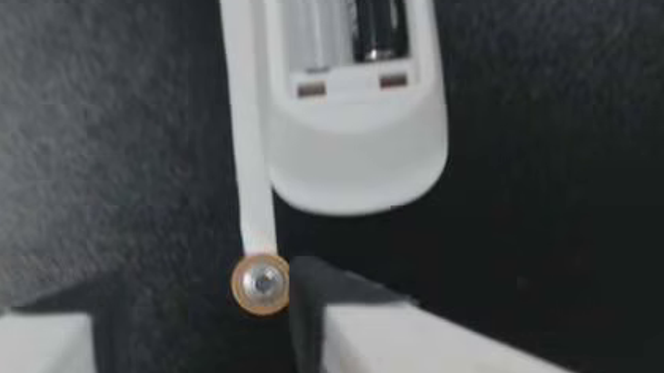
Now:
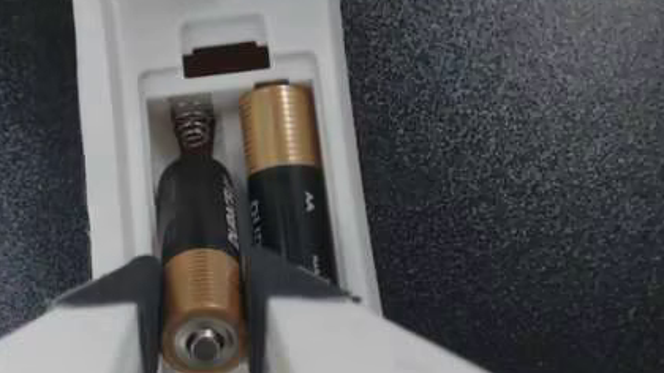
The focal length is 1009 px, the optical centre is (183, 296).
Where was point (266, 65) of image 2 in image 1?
out of view
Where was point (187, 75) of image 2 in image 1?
out of view
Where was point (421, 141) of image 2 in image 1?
out of view
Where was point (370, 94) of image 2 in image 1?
out of view
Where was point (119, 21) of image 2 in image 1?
out of view
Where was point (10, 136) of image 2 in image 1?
out of view
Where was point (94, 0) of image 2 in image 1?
out of view
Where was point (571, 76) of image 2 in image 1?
out of view
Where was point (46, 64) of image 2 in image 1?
out of view
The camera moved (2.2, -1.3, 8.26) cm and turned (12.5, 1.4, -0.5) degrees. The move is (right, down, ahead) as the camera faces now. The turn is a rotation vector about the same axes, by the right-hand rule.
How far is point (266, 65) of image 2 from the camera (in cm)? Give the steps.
Match in image 1: out of view, so can't triangulate
Depth ≈ 18.0 cm
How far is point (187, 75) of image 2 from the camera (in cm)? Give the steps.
Match in image 1: out of view, so can't triangulate
Depth ≈ 18.1 cm
